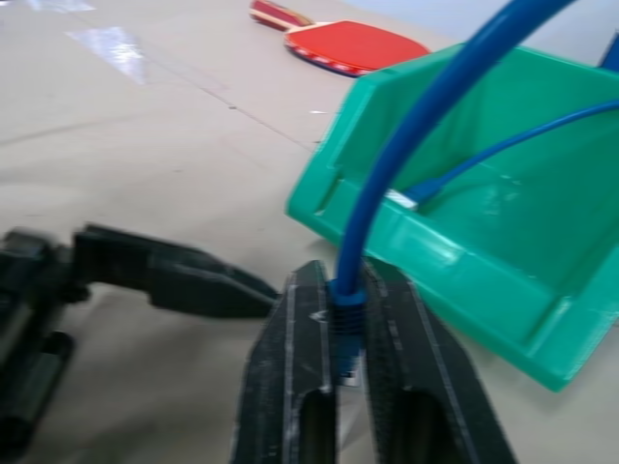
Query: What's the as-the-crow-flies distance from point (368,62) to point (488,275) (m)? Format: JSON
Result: {"result_m": 0.30}
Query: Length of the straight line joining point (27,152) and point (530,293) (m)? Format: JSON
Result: {"result_m": 0.27}
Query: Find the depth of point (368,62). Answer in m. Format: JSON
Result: {"result_m": 0.37}
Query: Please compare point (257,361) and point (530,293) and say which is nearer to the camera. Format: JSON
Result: {"result": "point (257,361)"}
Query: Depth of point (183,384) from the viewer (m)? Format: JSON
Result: {"result_m": 0.13}
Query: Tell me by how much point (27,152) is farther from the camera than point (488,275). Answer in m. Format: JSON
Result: {"result_m": 0.10}
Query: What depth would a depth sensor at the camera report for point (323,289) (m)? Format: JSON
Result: {"result_m": 0.08}
